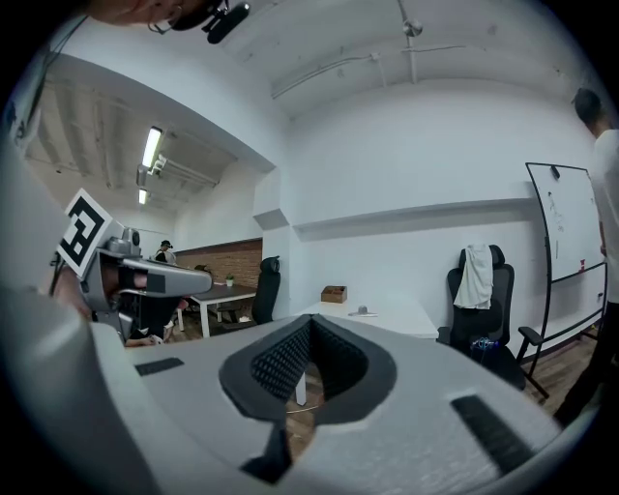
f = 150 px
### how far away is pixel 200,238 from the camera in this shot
288.3 centimetres

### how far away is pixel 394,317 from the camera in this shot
77.6 centimetres

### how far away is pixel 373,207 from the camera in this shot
114.1 centimetres

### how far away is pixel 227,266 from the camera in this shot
239.2 centimetres

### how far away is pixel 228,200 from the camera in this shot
239.8 centimetres

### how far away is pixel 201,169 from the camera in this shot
263.6 centimetres

